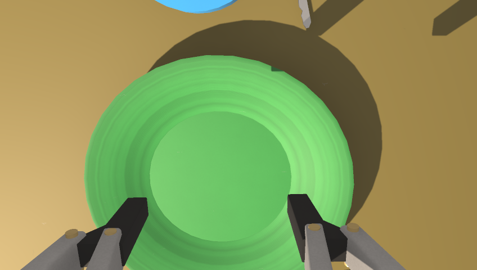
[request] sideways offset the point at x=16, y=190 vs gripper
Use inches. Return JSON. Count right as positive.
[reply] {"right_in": -6.5}
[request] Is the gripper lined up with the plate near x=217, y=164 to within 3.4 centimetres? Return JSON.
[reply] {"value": true}
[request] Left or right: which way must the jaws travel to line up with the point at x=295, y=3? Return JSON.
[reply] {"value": "right"}
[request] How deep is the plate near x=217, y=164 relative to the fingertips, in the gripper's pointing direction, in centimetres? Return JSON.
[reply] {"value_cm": 9.1}
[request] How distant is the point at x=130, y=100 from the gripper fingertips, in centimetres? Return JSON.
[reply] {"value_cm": 10.3}
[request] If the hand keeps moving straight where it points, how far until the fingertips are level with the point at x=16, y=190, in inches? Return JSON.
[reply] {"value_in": 3.9}
